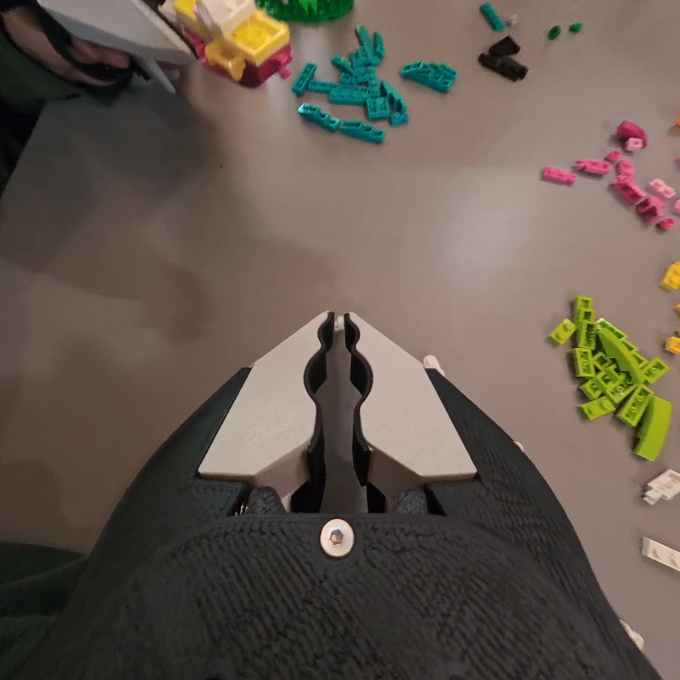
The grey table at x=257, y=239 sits 18.5 centimetres from the camera.
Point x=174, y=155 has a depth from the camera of 20.5 centimetres.
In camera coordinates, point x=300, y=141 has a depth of 21.1 centimetres.
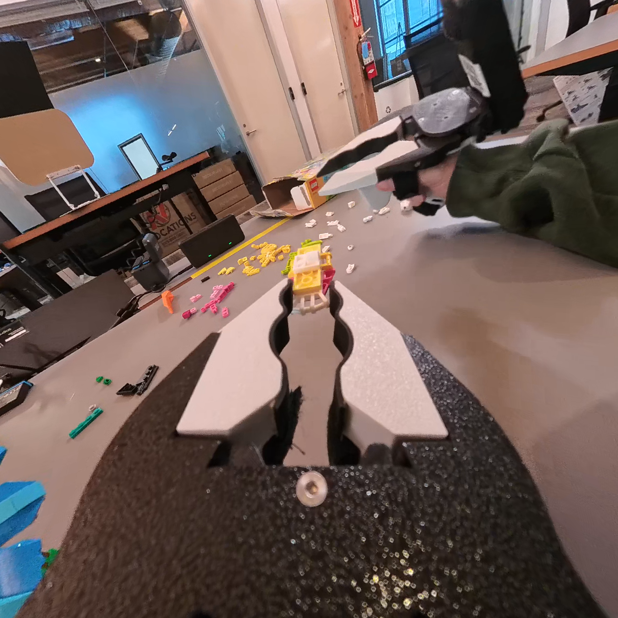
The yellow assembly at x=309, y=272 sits 15.1 centimetres from the camera.
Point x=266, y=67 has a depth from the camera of 359.4 centimetres.
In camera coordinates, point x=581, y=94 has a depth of 166.9 centimetres.
